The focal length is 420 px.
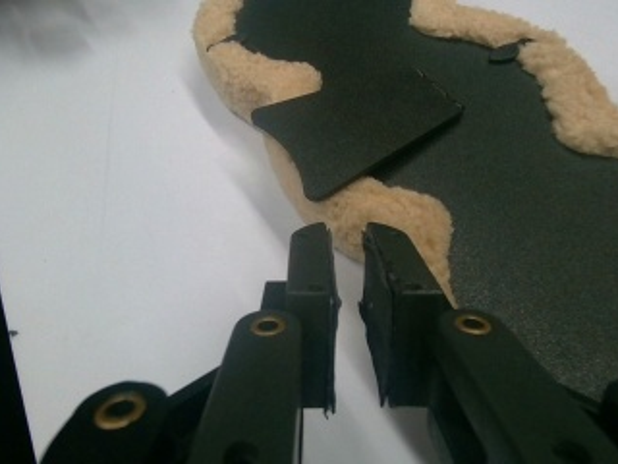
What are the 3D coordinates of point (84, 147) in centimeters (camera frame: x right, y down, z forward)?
(-11.1, -4.1, 20.6)

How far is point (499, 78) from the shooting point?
169 millimetres

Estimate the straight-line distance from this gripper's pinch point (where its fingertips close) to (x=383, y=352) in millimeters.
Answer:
35

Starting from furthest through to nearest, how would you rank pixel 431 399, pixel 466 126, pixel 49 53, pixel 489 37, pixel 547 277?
pixel 49 53, pixel 489 37, pixel 466 126, pixel 547 277, pixel 431 399

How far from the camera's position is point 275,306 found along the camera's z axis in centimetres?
8.5

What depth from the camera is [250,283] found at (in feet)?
0.515

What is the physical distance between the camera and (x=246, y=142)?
0.197 m

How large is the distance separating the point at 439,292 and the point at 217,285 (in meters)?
0.101

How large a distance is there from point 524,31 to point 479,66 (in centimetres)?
2.6

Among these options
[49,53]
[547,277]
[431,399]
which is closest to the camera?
[431,399]

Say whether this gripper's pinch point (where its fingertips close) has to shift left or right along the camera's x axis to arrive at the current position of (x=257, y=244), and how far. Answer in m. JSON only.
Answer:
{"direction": "left", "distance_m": 0.029}

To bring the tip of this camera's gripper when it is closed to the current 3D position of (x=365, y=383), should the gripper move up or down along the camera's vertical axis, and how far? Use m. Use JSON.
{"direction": "down", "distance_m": 0.040}

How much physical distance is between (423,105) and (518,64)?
0.048 meters

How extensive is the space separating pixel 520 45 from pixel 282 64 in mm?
100

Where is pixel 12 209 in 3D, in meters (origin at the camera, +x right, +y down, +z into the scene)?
(-0.134, -0.010, 0.189)

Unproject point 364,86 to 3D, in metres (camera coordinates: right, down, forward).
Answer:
(0.022, -0.059, 0.170)

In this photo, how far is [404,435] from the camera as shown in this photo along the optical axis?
0.407 ft

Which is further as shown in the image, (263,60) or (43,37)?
(43,37)

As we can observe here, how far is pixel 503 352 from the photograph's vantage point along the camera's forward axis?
0.062 meters

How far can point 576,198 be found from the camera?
13.7 cm

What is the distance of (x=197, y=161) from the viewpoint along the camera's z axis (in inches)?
7.60

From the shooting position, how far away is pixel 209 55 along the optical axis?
194 millimetres

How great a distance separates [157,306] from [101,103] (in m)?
0.130

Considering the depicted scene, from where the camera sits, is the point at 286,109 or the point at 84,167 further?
the point at 84,167

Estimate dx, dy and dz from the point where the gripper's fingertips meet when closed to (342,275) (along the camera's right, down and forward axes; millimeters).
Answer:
(3, 7, 41)

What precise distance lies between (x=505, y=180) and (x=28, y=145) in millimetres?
222
